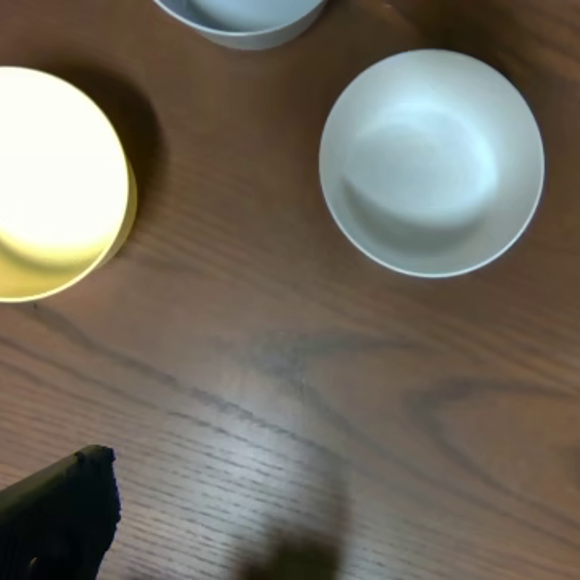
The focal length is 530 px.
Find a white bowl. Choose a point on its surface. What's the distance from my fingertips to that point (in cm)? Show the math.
Where the fingertips would meet: pixel (353, 477), depth ~ 9.5 cm
White bowl: pixel (432, 169), depth ~ 31.9 cm
Ahead = object depth - fingertip depth = 31.9 - 9.5 = 22.4 cm
Right of the fingertips ~ 4.6 cm
Down from the fingertips ~ -10.8 cm
Distance = sqrt(ahead**2 + right**2 + down**2) = sqrt(22.4**2 + 4.6**2 + (-10.8)**2) = 25.3 cm
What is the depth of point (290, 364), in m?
0.318
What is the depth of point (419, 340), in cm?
32.2
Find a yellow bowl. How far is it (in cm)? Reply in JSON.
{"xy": [10, 179], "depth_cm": 30.3}
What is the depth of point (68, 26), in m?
0.308
